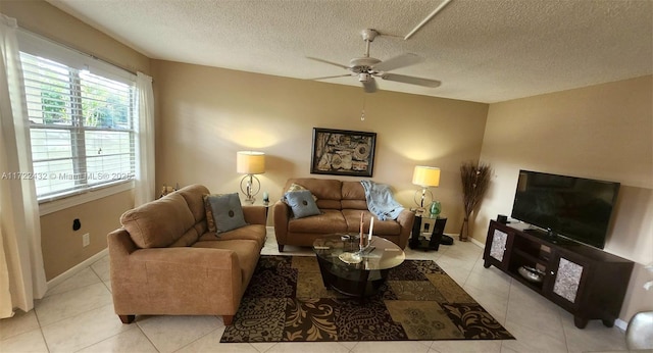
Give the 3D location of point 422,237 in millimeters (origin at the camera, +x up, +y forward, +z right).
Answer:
(-953, 3787, 1514)

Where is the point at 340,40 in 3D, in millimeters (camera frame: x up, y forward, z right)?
(1233, 2184, 125)

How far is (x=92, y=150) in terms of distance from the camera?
2.53m

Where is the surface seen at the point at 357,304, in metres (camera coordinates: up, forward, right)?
(-1.21, 2.28, 0.29)

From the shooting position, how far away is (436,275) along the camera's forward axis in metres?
2.94

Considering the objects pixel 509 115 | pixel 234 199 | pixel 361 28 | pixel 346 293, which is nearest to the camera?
pixel 361 28

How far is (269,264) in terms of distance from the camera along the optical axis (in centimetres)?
287

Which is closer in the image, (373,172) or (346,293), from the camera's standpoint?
(346,293)

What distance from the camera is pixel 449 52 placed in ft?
7.34

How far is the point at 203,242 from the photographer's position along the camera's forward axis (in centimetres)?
232

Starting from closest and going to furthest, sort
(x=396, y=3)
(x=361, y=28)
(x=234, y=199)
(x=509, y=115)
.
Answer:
(x=396, y=3) → (x=361, y=28) → (x=234, y=199) → (x=509, y=115)

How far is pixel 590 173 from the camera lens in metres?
2.63

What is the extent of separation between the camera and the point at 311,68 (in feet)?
10.3

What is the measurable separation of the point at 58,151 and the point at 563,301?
16.2 feet

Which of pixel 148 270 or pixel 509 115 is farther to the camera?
pixel 509 115

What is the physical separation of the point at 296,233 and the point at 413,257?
170 cm

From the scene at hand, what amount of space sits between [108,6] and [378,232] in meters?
3.48

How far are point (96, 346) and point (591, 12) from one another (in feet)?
12.6

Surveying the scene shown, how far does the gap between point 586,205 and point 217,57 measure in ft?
14.5

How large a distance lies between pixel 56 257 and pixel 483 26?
4050 mm

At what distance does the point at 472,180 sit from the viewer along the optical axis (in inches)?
162

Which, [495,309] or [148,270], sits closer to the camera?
[148,270]

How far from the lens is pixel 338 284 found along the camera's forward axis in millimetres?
2311
